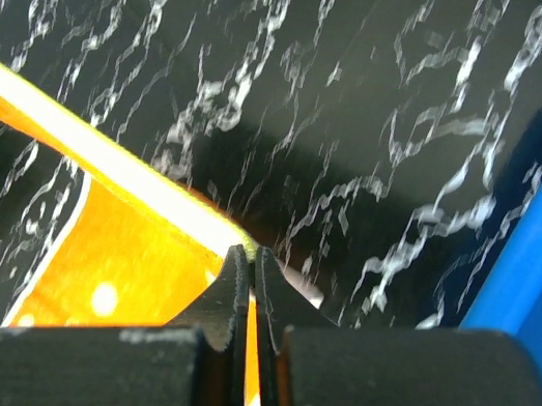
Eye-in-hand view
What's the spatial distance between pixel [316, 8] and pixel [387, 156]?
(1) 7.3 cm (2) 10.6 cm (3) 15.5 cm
(3)
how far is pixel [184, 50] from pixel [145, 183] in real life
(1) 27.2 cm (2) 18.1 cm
(1)
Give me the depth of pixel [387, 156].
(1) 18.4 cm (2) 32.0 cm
(2)
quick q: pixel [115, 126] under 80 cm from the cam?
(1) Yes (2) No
(1)
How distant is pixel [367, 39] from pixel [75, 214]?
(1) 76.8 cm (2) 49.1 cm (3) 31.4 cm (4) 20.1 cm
(3)
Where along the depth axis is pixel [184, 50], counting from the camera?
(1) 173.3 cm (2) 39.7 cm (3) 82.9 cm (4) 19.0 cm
(2)
